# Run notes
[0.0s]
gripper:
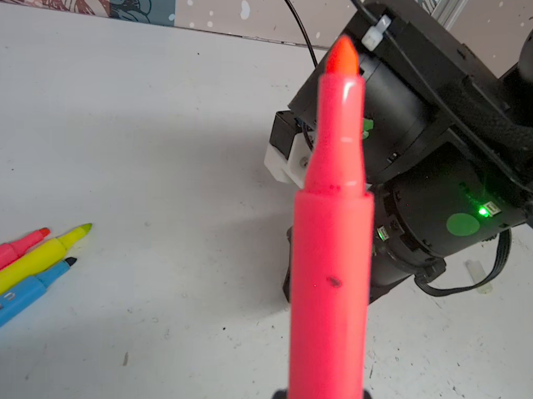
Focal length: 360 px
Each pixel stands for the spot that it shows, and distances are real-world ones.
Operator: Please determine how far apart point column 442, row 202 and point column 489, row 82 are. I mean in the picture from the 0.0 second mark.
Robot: roughly 2.2 inches
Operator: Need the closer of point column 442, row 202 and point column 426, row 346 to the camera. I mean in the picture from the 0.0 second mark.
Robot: point column 442, row 202
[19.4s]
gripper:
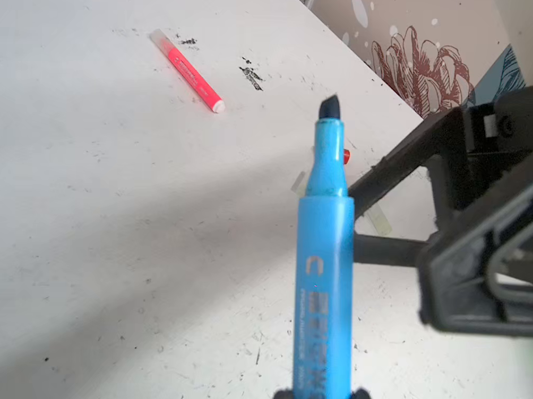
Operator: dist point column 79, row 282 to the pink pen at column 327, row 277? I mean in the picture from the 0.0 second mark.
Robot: roughly 10.4 inches
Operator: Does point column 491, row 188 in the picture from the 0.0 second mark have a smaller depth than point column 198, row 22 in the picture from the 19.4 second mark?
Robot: yep
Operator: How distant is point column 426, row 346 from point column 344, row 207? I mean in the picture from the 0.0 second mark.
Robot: roughly 13.0 inches
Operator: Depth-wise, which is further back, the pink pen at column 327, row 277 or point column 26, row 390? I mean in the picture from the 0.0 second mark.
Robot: point column 26, row 390
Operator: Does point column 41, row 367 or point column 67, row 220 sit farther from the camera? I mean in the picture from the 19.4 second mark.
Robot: point column 67, row 220
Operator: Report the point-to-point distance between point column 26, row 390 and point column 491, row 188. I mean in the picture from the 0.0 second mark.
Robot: roughly 10.8 inches
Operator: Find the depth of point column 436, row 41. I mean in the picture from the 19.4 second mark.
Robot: roughly 24.3 inches
